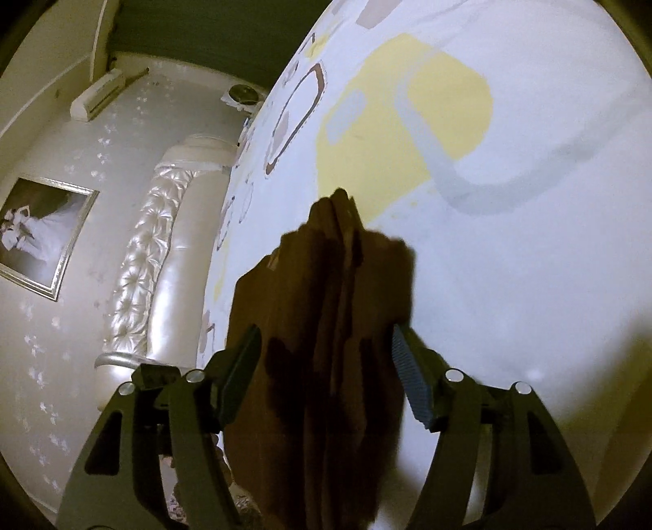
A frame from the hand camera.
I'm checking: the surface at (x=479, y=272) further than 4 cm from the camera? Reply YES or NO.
YES.
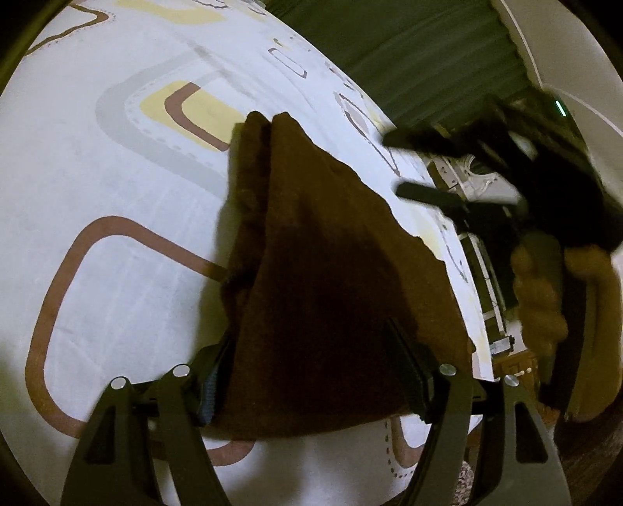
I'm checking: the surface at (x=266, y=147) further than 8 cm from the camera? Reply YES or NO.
YES.
